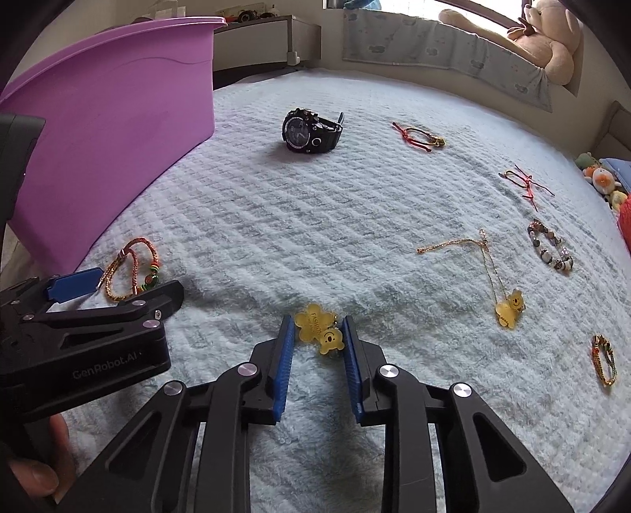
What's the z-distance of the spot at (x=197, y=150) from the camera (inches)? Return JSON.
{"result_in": 10.5}

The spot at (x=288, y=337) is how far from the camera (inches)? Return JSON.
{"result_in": 4.1}

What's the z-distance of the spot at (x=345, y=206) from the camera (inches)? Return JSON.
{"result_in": 7.3}

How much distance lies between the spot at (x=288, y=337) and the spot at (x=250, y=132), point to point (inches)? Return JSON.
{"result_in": 12.1}

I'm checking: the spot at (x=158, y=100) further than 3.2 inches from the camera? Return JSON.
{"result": true}

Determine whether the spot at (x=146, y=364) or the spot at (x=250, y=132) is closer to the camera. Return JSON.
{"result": "spot at (x=146, y=364)"}

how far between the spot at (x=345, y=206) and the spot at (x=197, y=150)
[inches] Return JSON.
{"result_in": 8.8}

